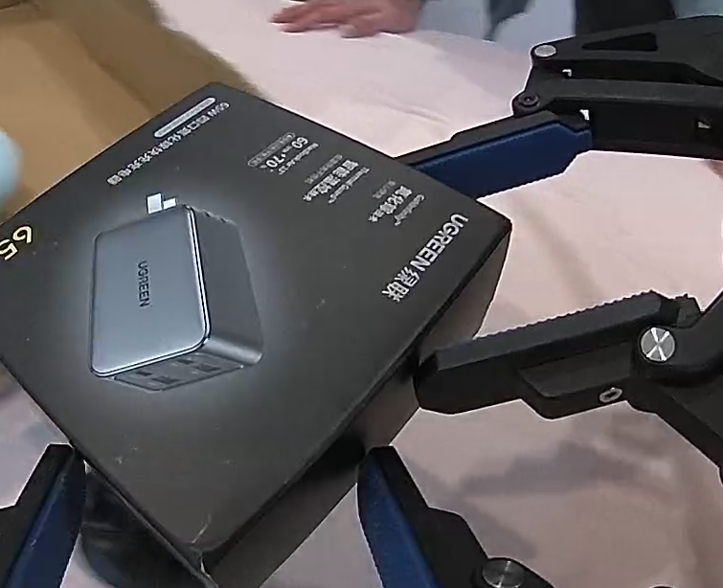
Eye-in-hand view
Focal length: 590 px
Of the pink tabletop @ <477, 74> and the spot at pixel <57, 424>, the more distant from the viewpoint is the pink tabletop @ <477, 74>.
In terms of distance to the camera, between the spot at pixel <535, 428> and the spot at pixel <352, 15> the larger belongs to the spot at pixel <352, 15>.
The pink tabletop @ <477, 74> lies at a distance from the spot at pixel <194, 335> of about 564 mm.
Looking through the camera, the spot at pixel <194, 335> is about 104 mm away.
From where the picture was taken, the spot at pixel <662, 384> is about 101 mm away.
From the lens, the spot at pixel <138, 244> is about 118 mm away.
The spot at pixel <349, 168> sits 140 mm from the camera.
